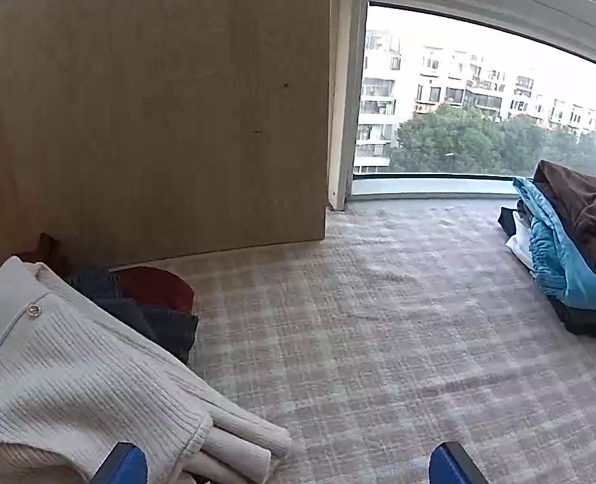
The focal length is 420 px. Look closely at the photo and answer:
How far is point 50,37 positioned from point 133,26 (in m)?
0.093

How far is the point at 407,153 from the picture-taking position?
666mm

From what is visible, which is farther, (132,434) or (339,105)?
(339,105)

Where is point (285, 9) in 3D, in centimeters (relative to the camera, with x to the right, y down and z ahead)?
(-1.1, -25.4, 40.5)

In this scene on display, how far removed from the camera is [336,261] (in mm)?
516

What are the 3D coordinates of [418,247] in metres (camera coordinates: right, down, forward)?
(0.161, 0.004, 0.552)

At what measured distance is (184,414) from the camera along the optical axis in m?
0.253

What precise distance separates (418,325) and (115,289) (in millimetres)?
309

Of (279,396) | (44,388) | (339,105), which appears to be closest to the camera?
(44,388)

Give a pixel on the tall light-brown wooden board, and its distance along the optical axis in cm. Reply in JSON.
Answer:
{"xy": [117, 101], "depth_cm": 41.1}

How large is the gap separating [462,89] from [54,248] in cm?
63.3

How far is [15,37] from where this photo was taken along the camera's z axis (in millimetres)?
343

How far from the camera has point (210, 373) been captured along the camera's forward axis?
366 mm

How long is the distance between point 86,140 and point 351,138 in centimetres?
34.4

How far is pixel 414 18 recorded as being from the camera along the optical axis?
0.539 m

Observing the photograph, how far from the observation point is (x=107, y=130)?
42.2cm

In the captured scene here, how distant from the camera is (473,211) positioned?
64.8 cm

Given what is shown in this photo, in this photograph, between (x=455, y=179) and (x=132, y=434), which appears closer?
(x=132, y=434)
